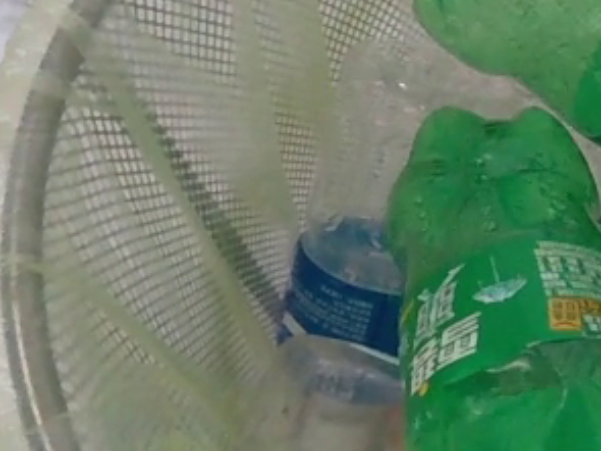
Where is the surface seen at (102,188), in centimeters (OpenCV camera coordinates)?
(-4.5, -0.8, 19.5)

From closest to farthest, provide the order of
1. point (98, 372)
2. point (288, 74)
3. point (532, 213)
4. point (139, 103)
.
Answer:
point (98, 372)
point (532, 213)
point (139, 103)
point (288, 74)

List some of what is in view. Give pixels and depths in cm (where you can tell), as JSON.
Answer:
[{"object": "green bottle", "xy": [538, 405], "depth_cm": 15.0}, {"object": "blue-labelled clear bottle", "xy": [347, 305]}]

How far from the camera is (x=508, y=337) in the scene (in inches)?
6.26

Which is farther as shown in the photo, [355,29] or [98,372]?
[355,29]

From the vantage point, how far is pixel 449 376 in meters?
0.16

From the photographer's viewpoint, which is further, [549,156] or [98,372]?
[549,156]

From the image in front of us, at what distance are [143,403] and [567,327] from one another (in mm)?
89

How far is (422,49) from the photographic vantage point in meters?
0.26

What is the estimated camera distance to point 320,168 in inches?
11.13

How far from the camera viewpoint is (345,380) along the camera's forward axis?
0.24 metres

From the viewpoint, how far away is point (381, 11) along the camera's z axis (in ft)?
0.88

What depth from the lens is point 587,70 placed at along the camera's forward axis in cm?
21.6

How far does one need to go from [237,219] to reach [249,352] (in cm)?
4.4

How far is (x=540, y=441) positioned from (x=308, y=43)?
15.4cm

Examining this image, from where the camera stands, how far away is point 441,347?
0.17 m

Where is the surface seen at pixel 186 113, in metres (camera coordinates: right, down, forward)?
(-0.030, -0.031, 0.228)

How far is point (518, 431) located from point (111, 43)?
0.13m
